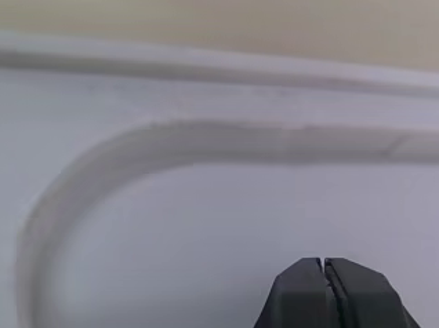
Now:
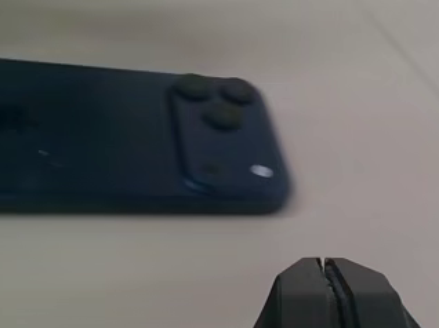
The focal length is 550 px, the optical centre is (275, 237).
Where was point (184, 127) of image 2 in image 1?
out of view
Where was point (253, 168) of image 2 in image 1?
out of view
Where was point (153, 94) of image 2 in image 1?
out of view
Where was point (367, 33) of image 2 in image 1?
out of view
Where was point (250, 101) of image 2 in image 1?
out of view
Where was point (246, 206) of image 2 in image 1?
out of view
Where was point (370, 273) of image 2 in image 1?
on the gripper
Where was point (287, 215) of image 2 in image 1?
out of view
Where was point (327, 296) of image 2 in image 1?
on the gripper
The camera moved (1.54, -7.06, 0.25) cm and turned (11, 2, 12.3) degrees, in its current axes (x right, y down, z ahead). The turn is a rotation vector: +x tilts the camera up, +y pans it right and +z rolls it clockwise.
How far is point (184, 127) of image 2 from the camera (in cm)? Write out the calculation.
Match in image 1: out of view, so can't triangulate
Depth by eye ~ 22.2 cm
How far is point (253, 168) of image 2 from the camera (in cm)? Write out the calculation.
Match in image 1: out of view, so can't triangulate
Depth by eye ~ 22.1 cm
